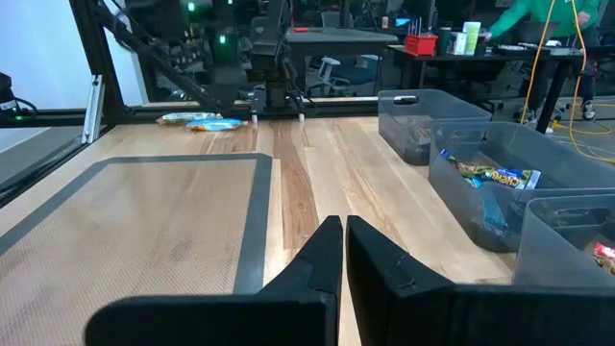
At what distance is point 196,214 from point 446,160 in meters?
0.332

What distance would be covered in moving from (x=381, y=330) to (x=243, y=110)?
2.356ft

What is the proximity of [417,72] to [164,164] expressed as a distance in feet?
8.269

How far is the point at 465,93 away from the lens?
3493 mm

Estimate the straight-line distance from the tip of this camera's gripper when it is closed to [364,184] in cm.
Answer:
36.1

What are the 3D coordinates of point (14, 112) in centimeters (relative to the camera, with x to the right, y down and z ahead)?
(-67.9, -14.0, 70.8)

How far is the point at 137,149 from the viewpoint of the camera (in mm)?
582

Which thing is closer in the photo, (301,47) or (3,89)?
(3,89)

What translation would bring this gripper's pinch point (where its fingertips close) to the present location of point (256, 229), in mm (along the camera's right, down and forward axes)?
(-76, 46, 257)

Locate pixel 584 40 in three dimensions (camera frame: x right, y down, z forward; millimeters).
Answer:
(2261, -1106, 2568)

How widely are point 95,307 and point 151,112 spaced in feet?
1.883

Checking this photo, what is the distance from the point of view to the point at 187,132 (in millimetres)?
659

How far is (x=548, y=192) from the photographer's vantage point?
29.2 cm

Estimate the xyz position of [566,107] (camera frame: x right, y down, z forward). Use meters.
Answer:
(2.716, -0.716, 3.300)

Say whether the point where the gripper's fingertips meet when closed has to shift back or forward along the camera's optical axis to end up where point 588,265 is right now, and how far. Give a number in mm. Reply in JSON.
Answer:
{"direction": "forward", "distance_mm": 92}

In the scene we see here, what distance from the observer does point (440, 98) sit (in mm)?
631

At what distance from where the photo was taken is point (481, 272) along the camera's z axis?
0.308 meters

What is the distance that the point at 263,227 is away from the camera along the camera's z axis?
37.0cm

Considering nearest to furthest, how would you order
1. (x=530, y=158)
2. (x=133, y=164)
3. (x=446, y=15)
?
(x=530, y=158)
(x=133, y=164)
(x=446, y=15)

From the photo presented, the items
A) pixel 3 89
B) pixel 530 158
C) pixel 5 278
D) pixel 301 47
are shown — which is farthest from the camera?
pixel 301 47

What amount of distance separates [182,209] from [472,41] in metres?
2.513

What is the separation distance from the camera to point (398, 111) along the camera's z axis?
2.067ft

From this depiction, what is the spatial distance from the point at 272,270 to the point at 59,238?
0.253 metres

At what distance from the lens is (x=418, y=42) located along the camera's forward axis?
2.223 metres

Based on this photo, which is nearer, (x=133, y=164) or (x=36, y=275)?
(x=36, y=275)

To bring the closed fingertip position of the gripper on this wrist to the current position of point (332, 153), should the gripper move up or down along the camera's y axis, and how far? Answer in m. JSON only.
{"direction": "up", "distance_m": 0.056}

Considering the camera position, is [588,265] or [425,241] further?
[425,241]
